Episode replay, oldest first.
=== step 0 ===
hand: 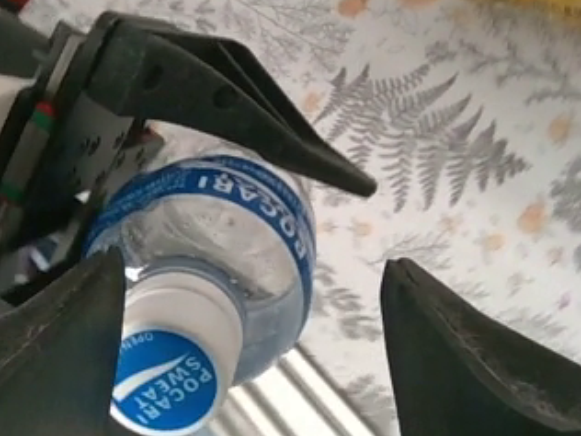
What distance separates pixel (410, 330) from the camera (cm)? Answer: 12.0 cm
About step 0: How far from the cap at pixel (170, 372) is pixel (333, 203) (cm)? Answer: 37.0 cm
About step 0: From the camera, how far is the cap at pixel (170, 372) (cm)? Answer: 15.4 cm
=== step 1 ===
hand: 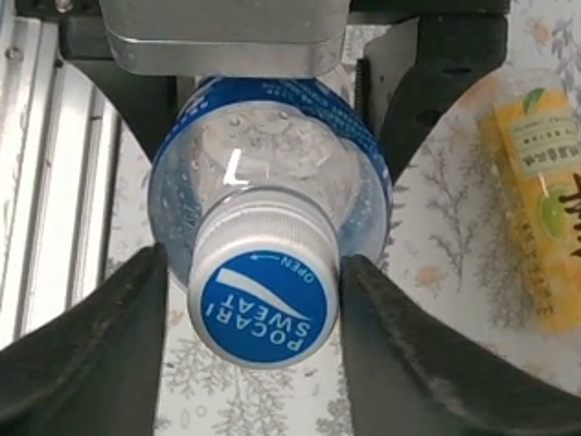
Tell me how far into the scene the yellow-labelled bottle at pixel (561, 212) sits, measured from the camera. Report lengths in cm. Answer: 47.0 cm
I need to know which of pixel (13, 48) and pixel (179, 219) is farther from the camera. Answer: pixel (13, 48)
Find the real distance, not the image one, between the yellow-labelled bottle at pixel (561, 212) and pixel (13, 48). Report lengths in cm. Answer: 38.9 cm
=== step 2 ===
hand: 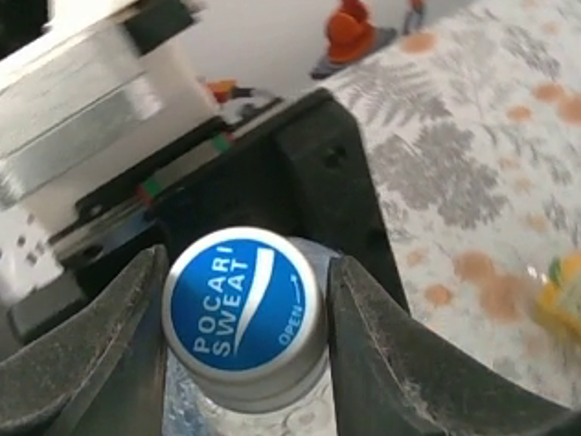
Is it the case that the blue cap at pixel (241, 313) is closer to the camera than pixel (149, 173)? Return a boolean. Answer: true
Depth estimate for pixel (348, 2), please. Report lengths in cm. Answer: 87.0 cm
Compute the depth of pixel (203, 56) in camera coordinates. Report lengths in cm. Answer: 84.5 cm
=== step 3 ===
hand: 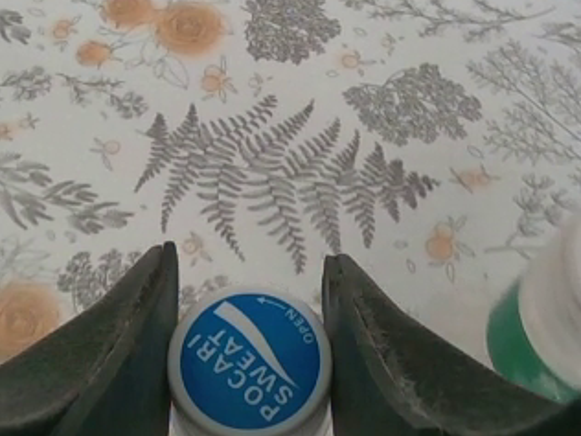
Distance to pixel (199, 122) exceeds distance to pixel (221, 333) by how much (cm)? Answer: 26.8 cm
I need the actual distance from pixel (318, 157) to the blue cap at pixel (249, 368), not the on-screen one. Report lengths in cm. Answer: 27.1 cm
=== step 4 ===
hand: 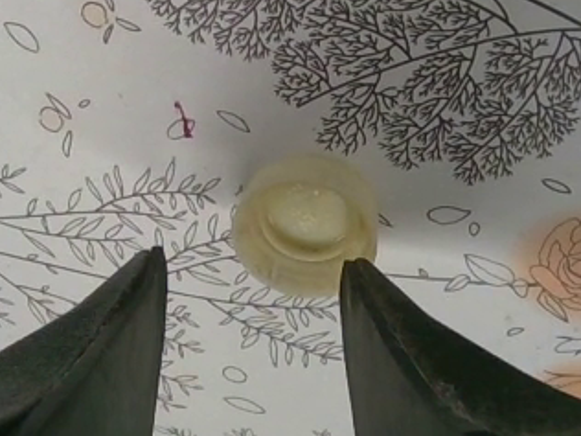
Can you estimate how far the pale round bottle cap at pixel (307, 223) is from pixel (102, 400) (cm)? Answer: 7.6 cm
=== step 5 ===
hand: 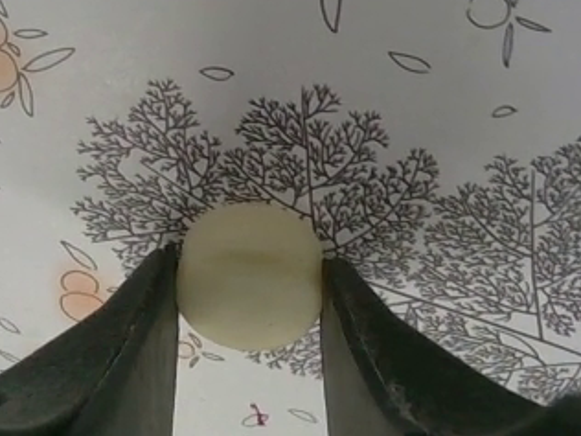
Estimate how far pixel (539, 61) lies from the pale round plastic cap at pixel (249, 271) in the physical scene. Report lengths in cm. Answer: 6.3 cm
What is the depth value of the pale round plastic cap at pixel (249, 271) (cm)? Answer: 13.6 cm
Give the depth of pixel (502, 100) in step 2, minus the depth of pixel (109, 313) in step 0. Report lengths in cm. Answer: 59.8 cm
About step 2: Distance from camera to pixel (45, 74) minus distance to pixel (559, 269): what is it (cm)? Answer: -36.7 cm
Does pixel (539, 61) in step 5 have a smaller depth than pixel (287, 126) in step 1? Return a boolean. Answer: true
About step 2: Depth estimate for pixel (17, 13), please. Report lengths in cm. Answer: 23.3 cm
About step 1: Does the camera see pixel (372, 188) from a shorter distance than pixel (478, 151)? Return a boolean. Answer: true
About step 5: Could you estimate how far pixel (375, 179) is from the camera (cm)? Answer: 13.7 cm
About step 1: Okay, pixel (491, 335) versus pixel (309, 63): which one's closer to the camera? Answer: pixel (309, 63)
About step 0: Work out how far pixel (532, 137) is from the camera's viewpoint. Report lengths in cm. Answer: 46.0 cm
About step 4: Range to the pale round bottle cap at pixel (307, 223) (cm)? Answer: 15.6 cm
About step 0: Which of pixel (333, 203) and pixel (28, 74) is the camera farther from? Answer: pixel (333, 203)
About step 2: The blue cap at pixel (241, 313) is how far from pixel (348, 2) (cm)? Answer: 79.6 cm
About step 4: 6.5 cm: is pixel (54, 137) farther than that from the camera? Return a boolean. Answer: true
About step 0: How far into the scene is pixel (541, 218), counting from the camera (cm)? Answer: 44.8 cm
